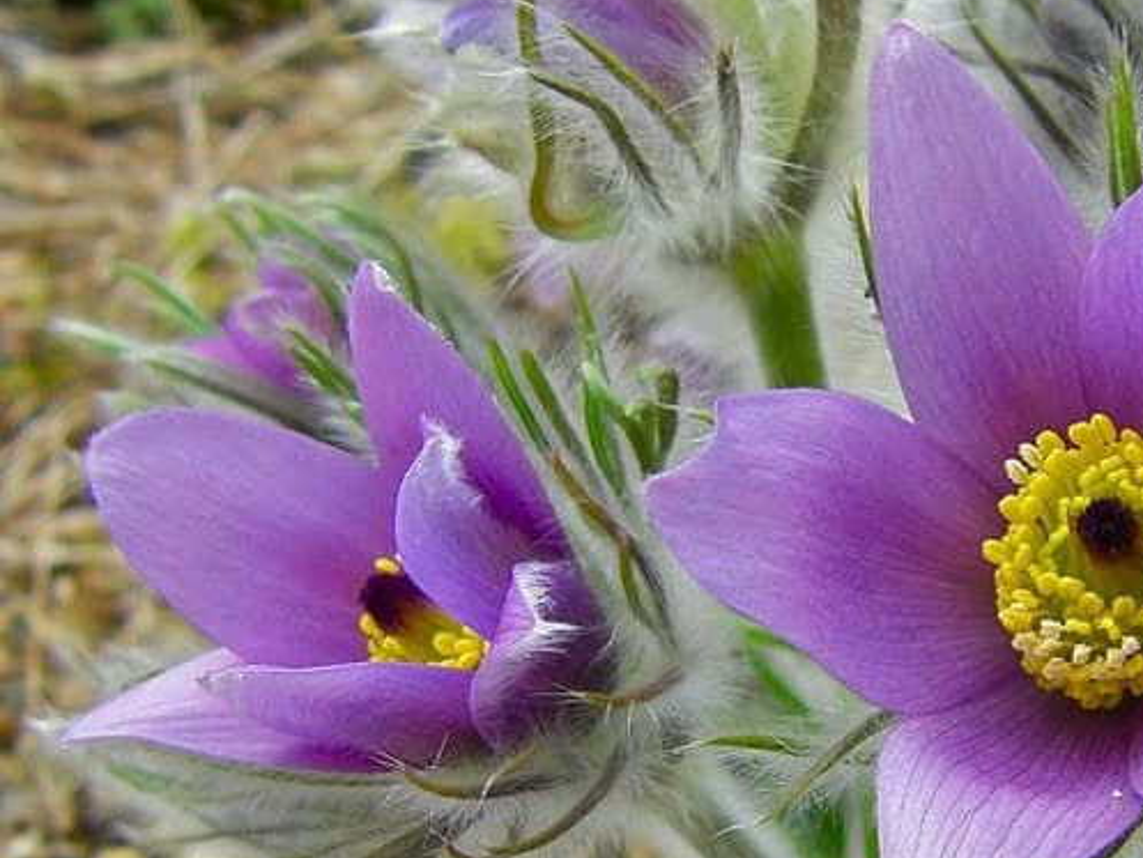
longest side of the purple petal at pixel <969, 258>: 32 mm.
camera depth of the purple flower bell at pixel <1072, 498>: 256 mm.
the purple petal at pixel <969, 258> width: 15 mm.
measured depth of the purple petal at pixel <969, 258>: 246 mm.
